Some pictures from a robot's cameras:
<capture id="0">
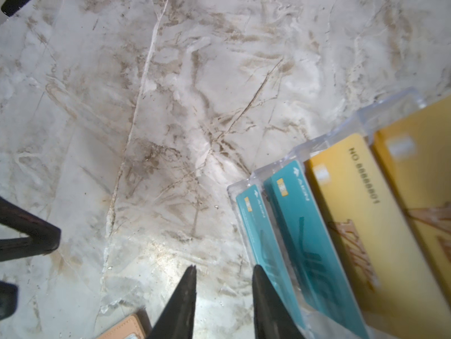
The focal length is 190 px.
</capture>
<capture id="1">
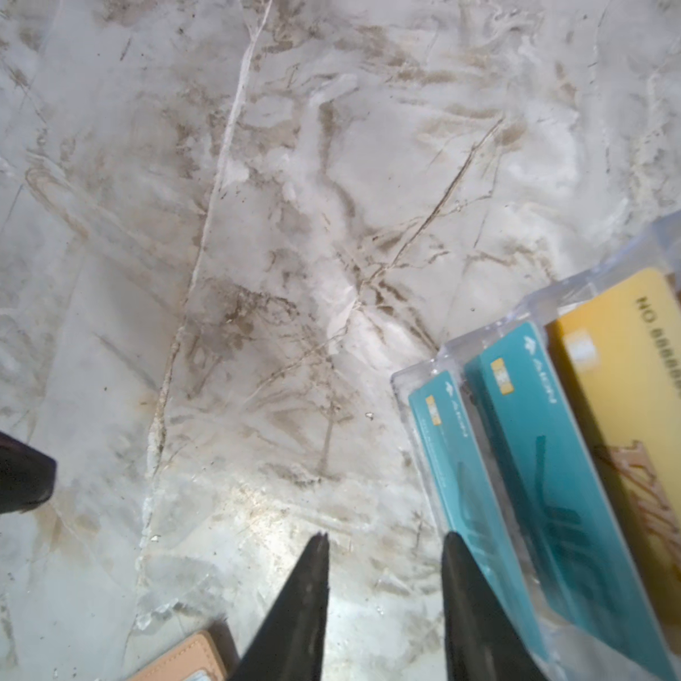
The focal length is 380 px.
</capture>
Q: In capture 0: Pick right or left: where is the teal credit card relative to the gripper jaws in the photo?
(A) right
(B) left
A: A
